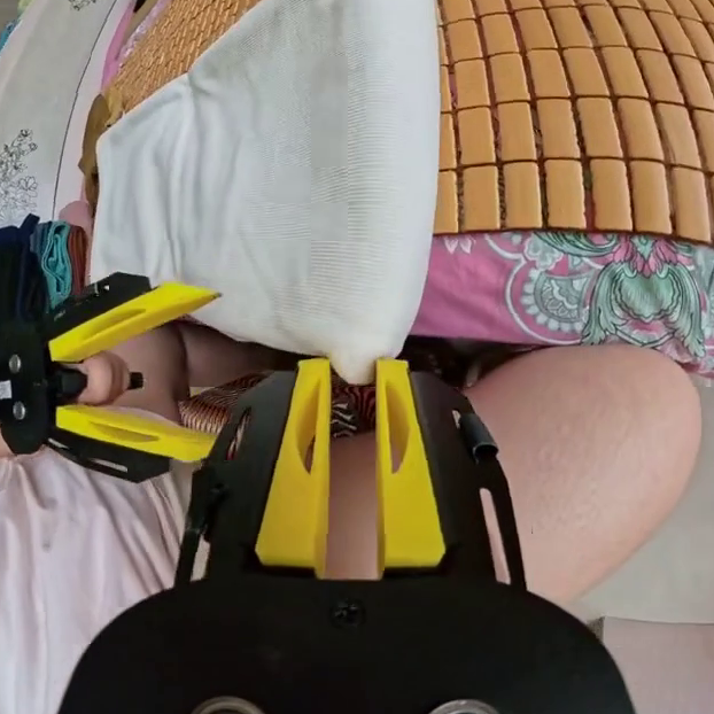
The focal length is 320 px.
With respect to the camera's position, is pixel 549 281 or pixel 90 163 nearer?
pixel 549 281

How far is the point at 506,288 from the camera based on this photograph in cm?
19.0

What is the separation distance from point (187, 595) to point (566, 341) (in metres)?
0.233

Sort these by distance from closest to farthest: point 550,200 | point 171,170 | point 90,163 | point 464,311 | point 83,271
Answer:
1. point 550,200
2. point 464,311
3. point 171,170
4. point 90,163
5. point 83,271

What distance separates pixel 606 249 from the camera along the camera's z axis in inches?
5.70

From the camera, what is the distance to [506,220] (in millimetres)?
170

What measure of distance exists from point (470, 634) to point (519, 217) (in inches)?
7.65

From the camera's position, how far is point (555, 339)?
196 mm

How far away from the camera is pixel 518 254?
17.5cm

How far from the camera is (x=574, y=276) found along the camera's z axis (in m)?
0.162

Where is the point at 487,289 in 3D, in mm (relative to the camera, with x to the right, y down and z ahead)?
(84, -43, 197)

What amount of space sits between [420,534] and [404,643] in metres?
0.025

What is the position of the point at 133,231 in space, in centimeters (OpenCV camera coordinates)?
(-29.8, -17.0, 35.2)

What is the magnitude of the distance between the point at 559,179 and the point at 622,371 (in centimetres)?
11.8

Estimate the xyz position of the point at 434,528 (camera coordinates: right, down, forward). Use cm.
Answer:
(1.7, 3.7, 6.3)

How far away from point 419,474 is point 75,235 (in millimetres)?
1067

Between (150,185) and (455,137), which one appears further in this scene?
(150,185)

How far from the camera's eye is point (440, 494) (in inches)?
2.74

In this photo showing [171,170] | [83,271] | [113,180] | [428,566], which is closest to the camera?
[428,566]

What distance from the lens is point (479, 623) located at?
0.134 ft

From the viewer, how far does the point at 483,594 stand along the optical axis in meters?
0.045

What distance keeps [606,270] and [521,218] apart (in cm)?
5.8

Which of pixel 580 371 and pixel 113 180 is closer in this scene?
pixel 580 371
